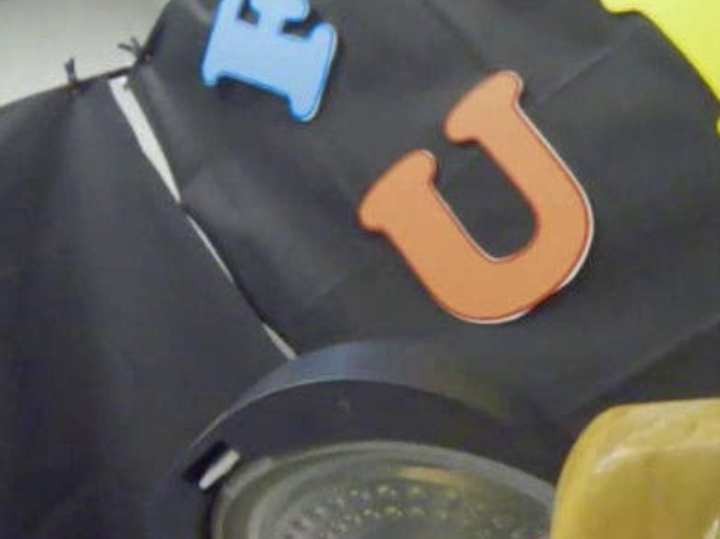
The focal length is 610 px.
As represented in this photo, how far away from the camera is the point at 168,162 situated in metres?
1.078

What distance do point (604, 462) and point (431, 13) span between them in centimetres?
79.7

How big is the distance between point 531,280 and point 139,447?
0.705 metres

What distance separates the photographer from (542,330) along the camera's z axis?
2.339 ft

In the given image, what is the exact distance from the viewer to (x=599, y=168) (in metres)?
0.649

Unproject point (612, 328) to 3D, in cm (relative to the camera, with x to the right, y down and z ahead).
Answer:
(30.0, 8.0, 65.9)

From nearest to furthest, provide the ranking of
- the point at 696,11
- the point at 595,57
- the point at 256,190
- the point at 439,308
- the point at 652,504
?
the point at 652,504 < the point at 696,11 < the point at 595,57 < the point at 439,308 < the point at 256,190

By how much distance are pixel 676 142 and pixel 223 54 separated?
2.542ft

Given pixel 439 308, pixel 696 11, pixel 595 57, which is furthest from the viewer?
pixel 439 308

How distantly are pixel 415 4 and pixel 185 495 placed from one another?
729mm

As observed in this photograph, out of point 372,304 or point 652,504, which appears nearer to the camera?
point 652,504

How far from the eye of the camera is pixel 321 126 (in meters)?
0.866

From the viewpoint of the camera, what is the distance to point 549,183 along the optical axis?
0.688m

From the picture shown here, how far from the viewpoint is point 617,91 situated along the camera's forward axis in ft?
2.043

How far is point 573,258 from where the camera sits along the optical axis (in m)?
0.683

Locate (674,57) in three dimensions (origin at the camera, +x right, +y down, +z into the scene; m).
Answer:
(0.336, -0.291, 0.576)

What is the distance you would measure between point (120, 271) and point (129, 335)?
0.476 feet

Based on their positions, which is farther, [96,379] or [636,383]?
[96,379]

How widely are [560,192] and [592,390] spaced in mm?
287

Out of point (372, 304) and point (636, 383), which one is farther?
point (372, 304)

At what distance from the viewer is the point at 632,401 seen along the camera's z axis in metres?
0.652

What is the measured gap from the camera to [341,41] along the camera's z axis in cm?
83.5

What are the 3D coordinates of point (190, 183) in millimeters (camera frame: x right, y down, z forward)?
(-317, -175, 1037)
